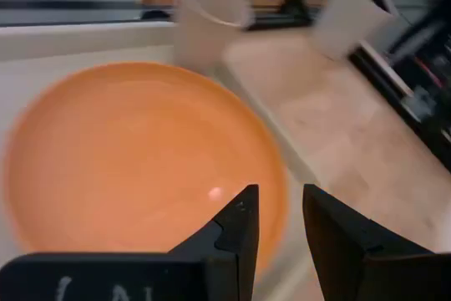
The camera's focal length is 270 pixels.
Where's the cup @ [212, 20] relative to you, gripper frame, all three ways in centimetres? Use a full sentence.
Getting the fingertips onto the cup @ [212, 20] requires moving 5.7cm left, 9.0cm up and 22.0cm forward.
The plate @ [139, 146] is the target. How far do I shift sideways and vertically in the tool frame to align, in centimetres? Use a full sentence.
To center the plate @ [139, 146] on the tool axis, the gripper moves 13.5cm left and 3.7cm down.
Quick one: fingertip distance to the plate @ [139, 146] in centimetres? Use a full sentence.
The distance from the fingertips to the plate is 22.6cm.
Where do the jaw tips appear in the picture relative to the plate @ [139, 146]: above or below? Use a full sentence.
In the picture, the jaw tips are below the plate @ [139, 146].
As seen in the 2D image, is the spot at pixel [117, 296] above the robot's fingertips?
No.
